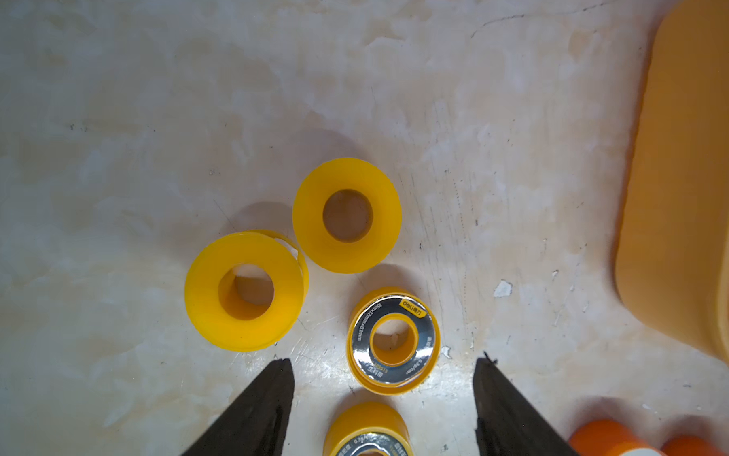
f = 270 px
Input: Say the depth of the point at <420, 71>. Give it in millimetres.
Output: about 166 millimetres
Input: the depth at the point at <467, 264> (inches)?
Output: about 6.9 inches
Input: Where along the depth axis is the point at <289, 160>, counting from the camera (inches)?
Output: about 6.4 inches
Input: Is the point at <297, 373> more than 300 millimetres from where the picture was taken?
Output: no
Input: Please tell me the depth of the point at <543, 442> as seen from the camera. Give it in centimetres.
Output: about 6.0 centimetres
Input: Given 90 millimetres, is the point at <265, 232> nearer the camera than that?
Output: no
